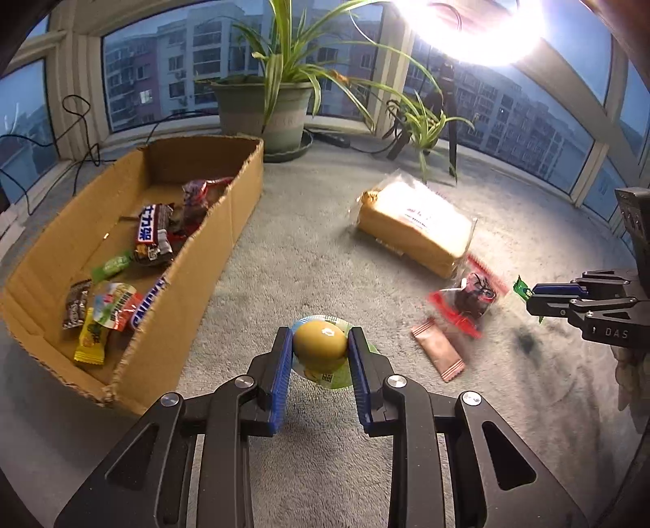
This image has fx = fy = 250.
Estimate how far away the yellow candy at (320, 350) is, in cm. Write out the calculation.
True span ≈ 2.6 cm
Edges: (320, 320), (320, 373)
Apparent span = 373 - 320 = 53 px
Depth = focal length × true span / apparent span = 250 × 2.6 / 53 = 12.3 cm
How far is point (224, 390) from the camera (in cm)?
7.1
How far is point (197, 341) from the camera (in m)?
0.149
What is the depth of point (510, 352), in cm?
16.6
